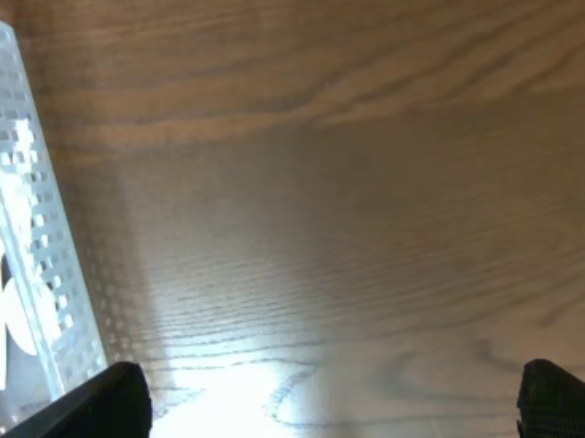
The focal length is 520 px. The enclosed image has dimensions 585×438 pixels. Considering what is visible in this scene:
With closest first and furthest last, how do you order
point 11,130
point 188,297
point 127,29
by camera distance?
1. point 11,130
2. point 127,29
3. point 188,297

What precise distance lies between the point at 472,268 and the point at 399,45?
17.3 cm

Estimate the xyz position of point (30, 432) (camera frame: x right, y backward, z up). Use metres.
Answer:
(-0.033, -0.068, -0.027)

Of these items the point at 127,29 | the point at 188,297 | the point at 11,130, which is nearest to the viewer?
the point at 11,130

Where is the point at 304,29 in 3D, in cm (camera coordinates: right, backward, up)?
(0.9, -35.8, 13.2)

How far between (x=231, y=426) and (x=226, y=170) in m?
0.196

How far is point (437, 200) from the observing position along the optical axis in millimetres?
375

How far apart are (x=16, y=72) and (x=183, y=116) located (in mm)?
111

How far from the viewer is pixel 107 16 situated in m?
0.358

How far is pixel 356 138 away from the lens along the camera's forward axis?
1.209 feet

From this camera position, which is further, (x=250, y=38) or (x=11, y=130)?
(x=250, y=38)

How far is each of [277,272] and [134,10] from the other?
0.683 ft

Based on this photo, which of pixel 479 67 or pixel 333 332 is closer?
pixel 479 67

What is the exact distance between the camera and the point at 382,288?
385 mm

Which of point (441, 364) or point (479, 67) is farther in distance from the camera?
point (441, 364)

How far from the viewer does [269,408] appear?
1.310 feet

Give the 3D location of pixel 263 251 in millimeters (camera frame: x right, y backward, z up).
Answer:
(-21, -381, -24)

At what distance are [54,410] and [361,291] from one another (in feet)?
1.059

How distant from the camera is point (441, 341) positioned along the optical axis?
390 mm

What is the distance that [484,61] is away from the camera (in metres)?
0.360

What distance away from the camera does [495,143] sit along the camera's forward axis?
1.208 ft

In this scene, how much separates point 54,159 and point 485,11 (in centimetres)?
32.2

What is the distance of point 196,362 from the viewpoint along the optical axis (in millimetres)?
394
